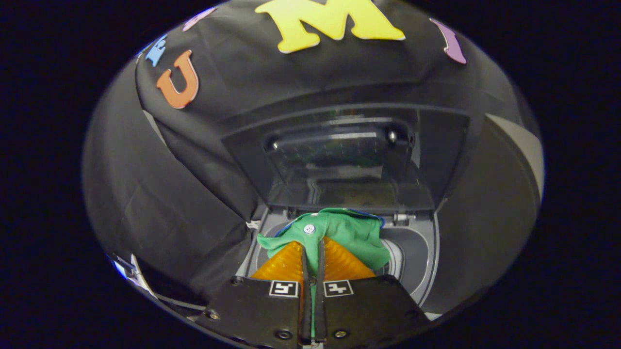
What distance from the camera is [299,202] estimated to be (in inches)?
11.96

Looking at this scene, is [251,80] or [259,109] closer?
[251,80]

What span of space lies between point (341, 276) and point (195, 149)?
2.954 ft

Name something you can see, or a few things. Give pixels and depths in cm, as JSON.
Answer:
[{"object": "small square black-and-white marker", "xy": [284, 288], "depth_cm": 5.9}]

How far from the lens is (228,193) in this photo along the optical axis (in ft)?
2.956

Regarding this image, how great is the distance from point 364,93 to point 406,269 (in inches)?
20.35

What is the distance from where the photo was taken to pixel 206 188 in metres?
0.788

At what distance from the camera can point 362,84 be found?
366 millimetres

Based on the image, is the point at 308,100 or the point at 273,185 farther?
the point at 308,100

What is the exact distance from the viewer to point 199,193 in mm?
746

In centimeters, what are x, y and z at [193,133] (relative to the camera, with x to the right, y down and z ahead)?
(-58.1, -23.4, 55.0)

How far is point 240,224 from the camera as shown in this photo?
3.537 ft

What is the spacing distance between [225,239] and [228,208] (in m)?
0.308

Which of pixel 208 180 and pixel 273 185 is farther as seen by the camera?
pixel 208 180

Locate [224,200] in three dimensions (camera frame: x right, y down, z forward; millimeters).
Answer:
(-605, 187, 907)

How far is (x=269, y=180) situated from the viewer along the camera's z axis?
0.271 metres

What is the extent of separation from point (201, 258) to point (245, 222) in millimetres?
538

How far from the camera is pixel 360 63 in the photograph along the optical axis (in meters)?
0.306
